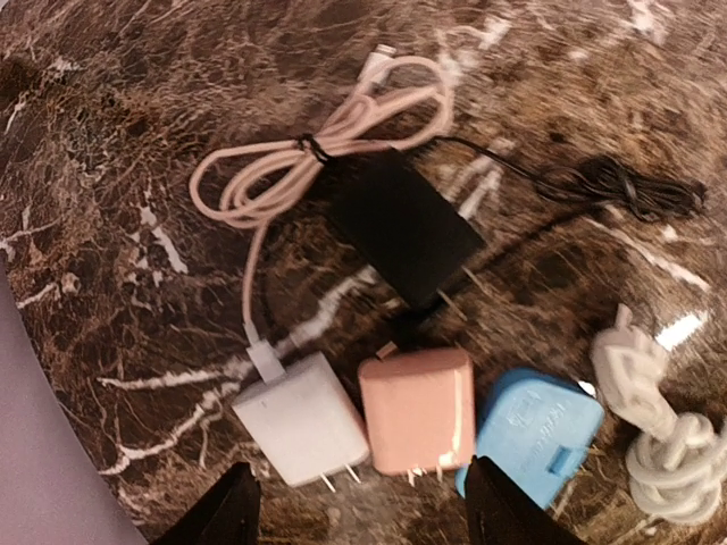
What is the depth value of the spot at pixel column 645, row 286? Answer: 14.7 centimeters.
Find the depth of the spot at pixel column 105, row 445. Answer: 18.7 centimeters.
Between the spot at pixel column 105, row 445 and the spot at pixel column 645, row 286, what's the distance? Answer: 30.6 centimeters.
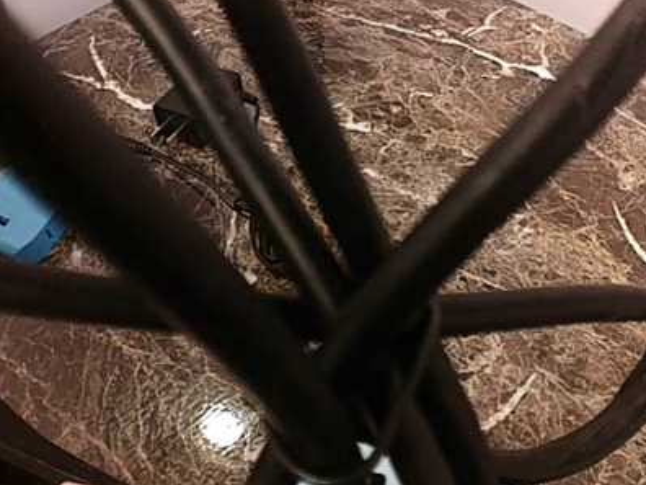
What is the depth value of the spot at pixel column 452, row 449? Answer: 6.5 centimeters.
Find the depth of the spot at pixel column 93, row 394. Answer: 23.4 centimeters.
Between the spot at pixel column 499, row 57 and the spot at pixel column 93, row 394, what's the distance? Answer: 34.4 centimeters.
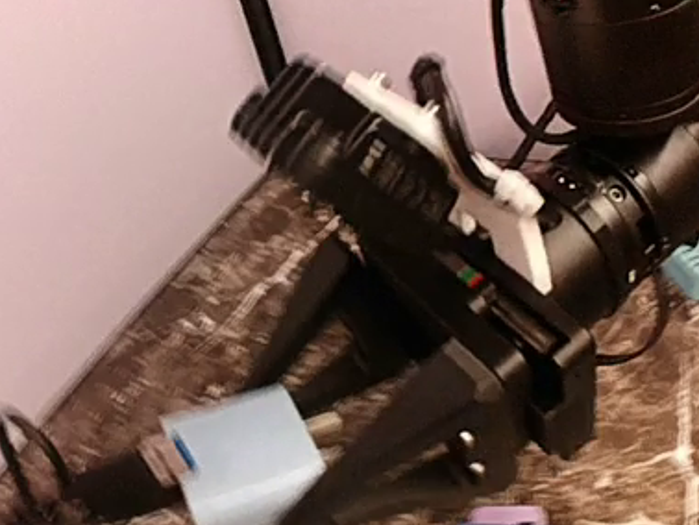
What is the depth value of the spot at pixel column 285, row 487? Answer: 16.5 centimeters.
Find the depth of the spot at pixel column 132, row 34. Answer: 72.9 centimeters.
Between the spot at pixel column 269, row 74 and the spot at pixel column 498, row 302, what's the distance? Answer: 87.2 centimeters.
